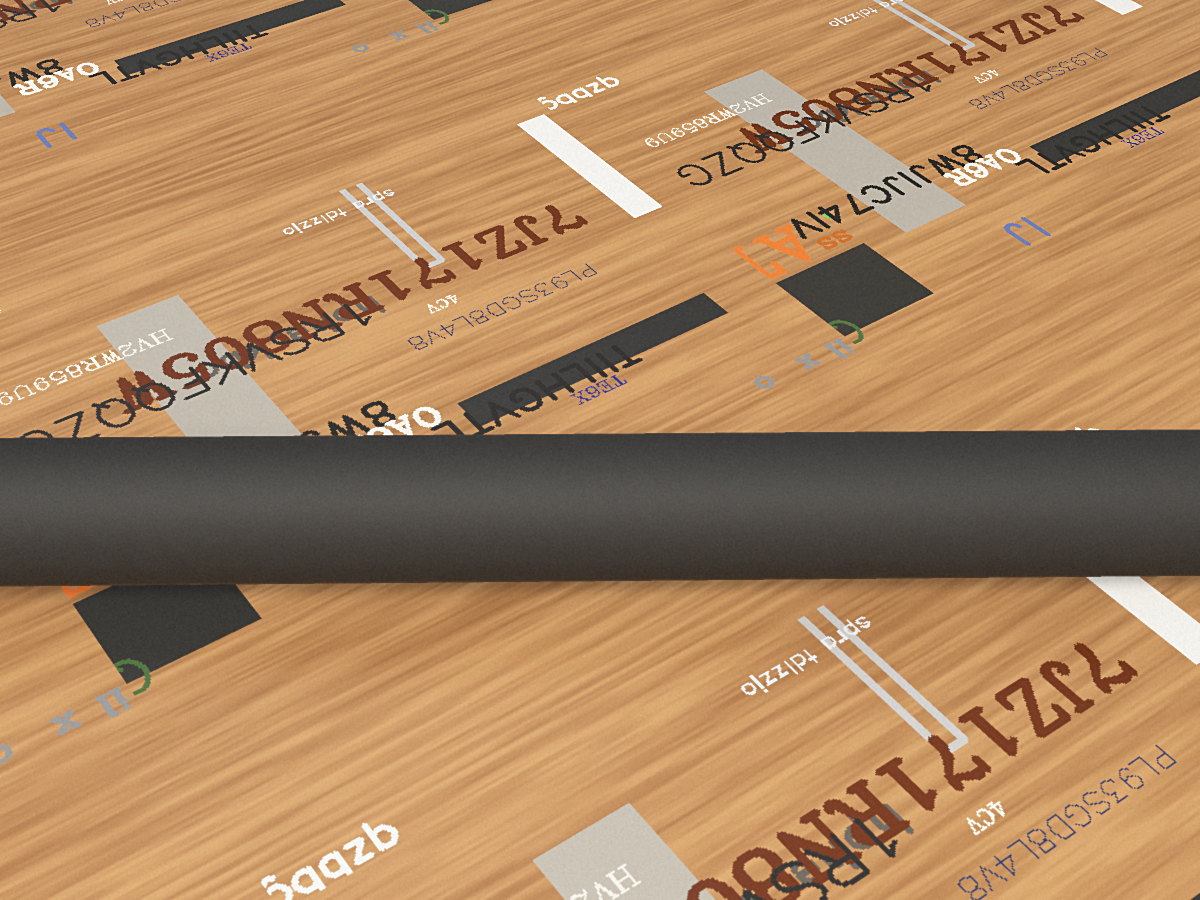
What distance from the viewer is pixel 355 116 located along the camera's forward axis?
1.356 ft

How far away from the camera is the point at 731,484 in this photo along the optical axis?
288 millimetres

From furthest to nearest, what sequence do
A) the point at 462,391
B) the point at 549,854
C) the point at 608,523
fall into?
the point at 462,391, the point at 608,523, the point at 549,854

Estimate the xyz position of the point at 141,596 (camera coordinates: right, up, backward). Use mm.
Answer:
(-78, -25, -301)

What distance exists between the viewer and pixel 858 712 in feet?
0.933

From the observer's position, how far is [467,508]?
287mm

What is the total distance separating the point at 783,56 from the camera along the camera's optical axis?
0.435m

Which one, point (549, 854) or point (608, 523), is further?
point (608, 523)

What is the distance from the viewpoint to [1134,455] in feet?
0.958

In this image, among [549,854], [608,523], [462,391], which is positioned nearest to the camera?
[549,854]

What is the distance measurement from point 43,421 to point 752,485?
0.452 feet

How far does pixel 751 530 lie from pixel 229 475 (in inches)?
3.35

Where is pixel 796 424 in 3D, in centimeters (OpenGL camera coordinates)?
(3.7, 0.5, -33.5)

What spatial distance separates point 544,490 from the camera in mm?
287

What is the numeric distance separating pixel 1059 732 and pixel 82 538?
0.159 meters

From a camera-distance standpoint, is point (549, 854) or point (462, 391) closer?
point (549, 854)

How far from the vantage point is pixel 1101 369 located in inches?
13.70

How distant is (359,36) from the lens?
1.445ft

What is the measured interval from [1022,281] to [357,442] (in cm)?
15.2

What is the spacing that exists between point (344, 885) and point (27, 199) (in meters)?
0.195

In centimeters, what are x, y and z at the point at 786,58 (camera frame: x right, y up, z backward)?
(4.6, 9.6, -43.4)

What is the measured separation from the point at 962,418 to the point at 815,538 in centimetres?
6.2

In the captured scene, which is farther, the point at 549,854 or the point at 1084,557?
the point at 1084,557
